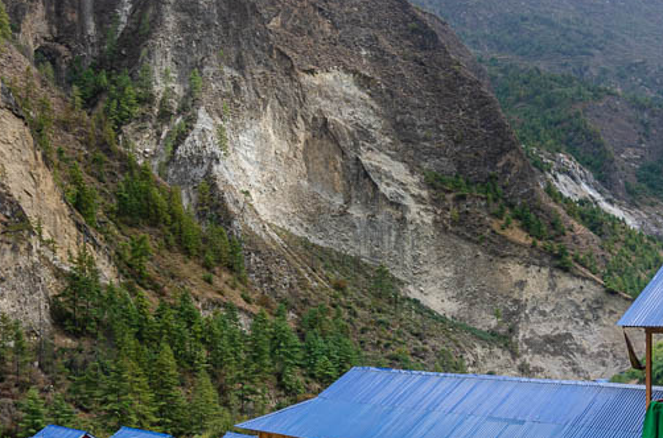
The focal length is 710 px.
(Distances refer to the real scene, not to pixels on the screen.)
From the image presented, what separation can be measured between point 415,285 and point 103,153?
25.8m

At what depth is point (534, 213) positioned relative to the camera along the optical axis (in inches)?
2418

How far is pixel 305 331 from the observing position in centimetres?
4686

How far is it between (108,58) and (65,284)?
2912cm

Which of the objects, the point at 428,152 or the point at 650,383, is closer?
the point at 650,383

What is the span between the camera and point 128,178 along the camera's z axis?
5026 cm

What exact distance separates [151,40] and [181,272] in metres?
24.2

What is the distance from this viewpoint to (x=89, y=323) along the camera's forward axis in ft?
125

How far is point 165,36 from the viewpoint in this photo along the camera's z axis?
61.8m

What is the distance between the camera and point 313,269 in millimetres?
54234

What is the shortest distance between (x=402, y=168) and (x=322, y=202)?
7873 millimetres

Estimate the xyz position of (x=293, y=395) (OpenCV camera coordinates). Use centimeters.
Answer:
(-210, 1012, 4054)

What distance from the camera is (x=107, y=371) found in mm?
35426

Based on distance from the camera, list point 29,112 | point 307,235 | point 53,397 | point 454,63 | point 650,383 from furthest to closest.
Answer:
point 454,63, point 307,235, point 29,112, point 53,397, point 650,383

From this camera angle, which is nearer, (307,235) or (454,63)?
(307,235)

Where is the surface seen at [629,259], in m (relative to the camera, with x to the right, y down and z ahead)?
(28.67, 3.87, 66.49)

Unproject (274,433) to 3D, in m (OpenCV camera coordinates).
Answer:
(-1.55, 5.89, 19.39)

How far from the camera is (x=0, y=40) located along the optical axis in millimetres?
53760

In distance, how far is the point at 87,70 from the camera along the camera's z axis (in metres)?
60.7

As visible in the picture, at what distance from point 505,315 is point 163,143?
30.3m

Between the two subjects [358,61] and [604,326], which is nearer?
[604,326]

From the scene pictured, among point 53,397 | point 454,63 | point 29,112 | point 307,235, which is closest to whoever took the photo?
point 53,397

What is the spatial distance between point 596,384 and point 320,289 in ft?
119
